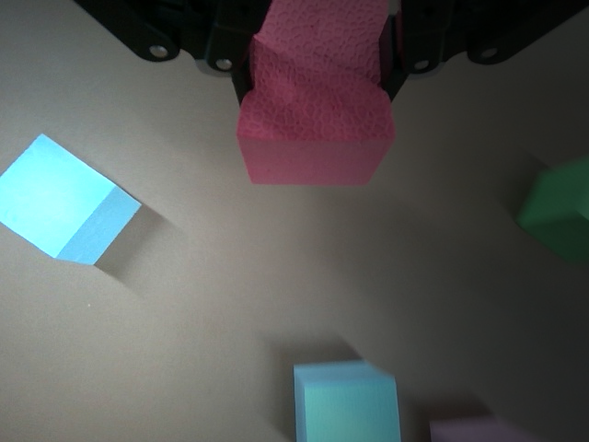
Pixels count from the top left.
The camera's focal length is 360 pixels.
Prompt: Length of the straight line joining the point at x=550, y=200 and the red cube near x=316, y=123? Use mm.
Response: Approx. 276 mm.

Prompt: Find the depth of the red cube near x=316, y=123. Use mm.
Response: Approx. 128 mm.

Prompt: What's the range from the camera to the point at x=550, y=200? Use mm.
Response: Approx. 303 mm.

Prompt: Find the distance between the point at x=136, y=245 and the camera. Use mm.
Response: Approx. 284 mm.

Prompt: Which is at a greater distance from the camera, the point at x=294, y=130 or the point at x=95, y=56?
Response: The point at x=95, y=56.

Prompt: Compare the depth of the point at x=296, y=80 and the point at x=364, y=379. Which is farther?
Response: The point at x=364, y=379.

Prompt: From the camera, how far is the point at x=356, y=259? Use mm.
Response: Approx. 303 mm.

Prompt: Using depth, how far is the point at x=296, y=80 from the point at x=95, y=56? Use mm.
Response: Approx. 266 mm.

